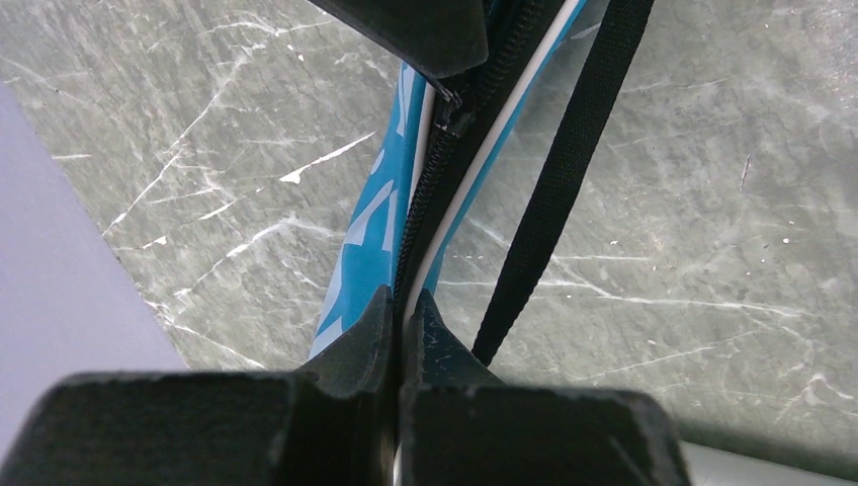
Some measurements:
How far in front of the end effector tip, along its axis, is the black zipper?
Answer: 0.7 centimetres
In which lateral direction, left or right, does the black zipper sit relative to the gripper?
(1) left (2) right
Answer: (2)
